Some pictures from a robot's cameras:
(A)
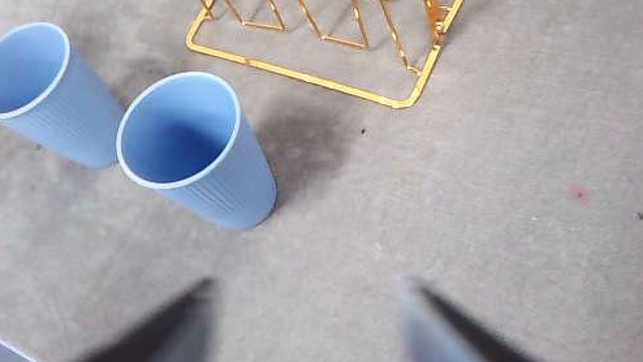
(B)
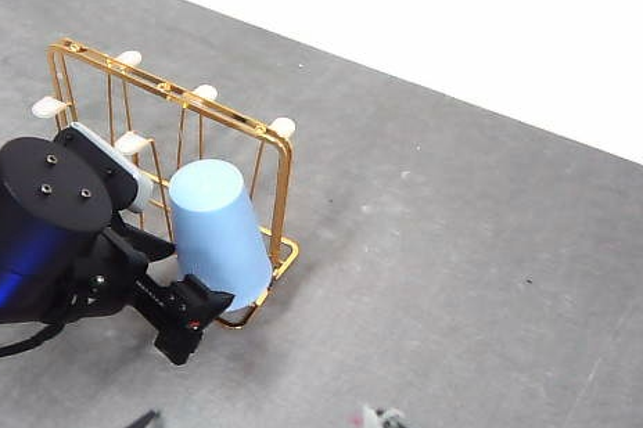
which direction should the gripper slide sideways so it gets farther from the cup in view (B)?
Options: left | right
right
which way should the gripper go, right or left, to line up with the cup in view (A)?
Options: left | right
left
